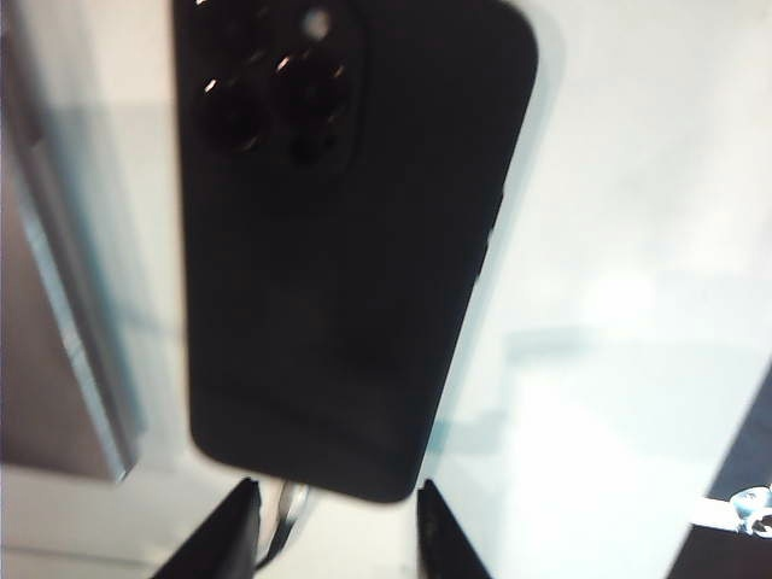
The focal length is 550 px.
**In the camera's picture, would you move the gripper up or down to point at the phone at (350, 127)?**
up

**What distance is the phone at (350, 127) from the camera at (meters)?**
0.13

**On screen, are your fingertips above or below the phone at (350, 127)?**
below

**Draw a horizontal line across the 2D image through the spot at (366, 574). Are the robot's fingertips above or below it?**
above

